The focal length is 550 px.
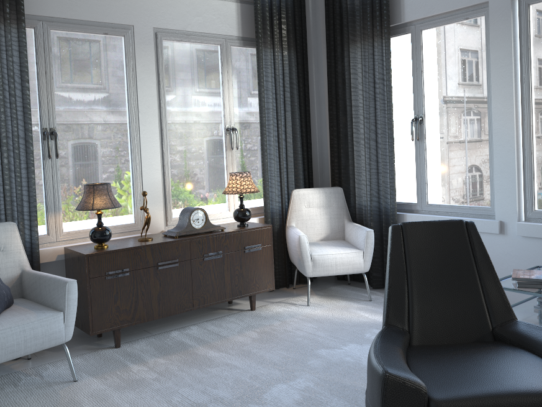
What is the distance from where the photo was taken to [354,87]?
14.8 ft

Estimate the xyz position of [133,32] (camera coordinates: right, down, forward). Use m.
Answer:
(-0.97, -1.21, 3.82)

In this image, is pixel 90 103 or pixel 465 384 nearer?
pixel 465 384

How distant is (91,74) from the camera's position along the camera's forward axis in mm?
3660

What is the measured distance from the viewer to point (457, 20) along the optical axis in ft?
12.7

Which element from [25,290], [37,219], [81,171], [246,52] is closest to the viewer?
[25,290]

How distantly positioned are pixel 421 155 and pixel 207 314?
6.58 feet

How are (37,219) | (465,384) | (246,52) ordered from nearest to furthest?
(465,384) → (37,219) → (246,52)

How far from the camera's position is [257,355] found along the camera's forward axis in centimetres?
317

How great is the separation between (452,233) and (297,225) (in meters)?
2.19

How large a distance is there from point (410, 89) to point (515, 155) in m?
1.00

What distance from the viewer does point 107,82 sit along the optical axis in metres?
3.73

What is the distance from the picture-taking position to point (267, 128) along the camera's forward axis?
446 centimetres

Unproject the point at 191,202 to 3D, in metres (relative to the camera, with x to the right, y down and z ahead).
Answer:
(-0.61, -0.01, 4.21)

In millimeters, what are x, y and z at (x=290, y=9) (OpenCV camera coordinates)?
(162, -1624, 4535)

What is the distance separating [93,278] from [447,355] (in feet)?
6.68

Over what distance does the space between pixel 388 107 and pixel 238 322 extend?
1.97 meters

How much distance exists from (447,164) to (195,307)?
210 centimetres

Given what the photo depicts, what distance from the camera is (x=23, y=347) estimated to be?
8.85ft

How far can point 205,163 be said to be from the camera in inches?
168

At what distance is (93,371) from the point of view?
3.04m

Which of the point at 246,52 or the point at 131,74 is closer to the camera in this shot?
the point at 131,74

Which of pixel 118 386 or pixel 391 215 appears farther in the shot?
pixel 391 215
